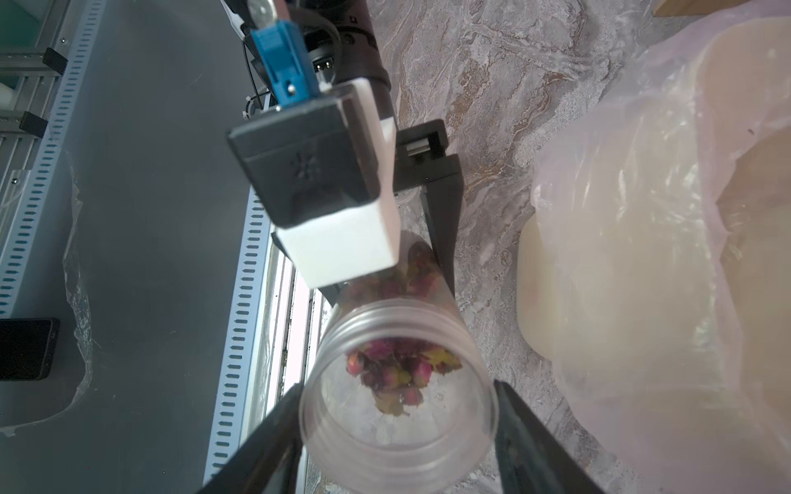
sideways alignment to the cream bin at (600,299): right 12cm
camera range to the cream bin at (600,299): 16cm
